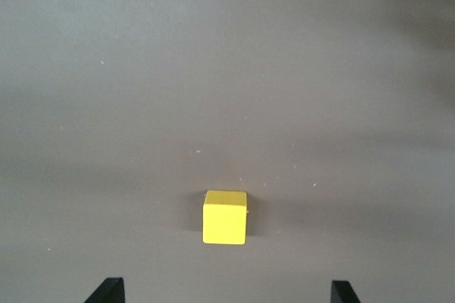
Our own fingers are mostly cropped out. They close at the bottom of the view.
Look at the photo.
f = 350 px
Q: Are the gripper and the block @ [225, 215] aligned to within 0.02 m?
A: No
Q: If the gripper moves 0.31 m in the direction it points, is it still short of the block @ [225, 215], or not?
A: No
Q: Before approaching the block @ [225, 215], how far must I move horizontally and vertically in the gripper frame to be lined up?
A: Left by 0.020 m, down by 0.030 m
